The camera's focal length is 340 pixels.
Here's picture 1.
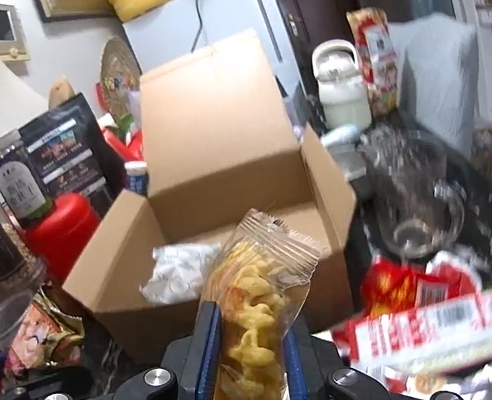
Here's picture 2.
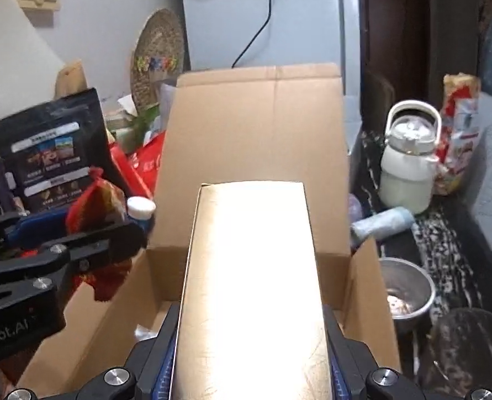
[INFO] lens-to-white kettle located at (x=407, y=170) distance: 0.502 metres
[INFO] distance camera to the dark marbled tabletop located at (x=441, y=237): 0.489 metres
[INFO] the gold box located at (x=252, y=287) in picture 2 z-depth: 0.106 metres
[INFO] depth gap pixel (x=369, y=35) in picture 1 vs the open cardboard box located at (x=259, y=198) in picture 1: 0.145 metres
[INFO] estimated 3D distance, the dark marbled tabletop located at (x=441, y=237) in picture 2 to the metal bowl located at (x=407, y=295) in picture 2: 0.182 metres
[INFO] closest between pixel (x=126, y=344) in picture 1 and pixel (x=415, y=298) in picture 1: pixel (x=415, y=298) in picture 1
